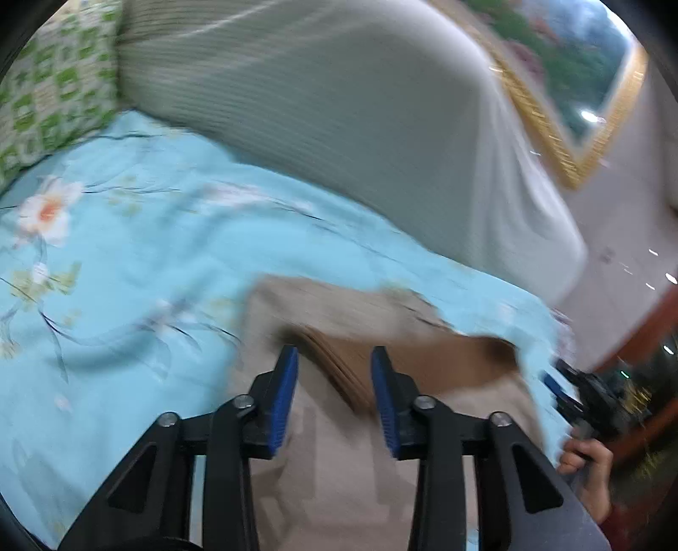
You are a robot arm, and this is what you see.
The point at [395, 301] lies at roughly 319 millimetres from the camera.
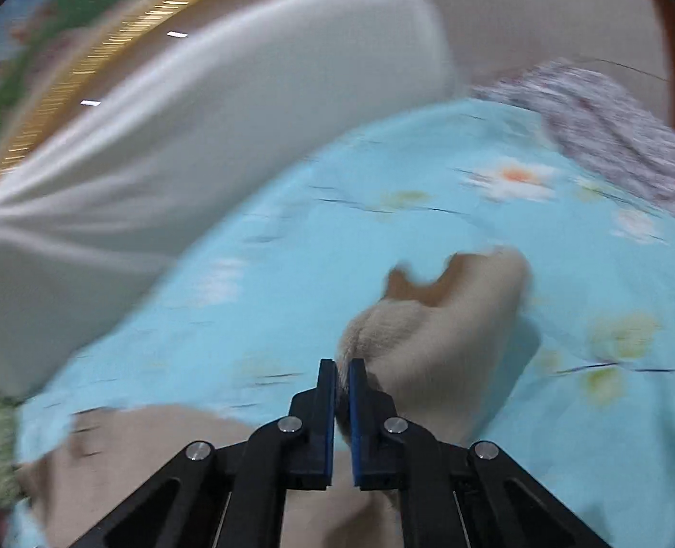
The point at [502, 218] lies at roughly 251 millimetres from the camera.
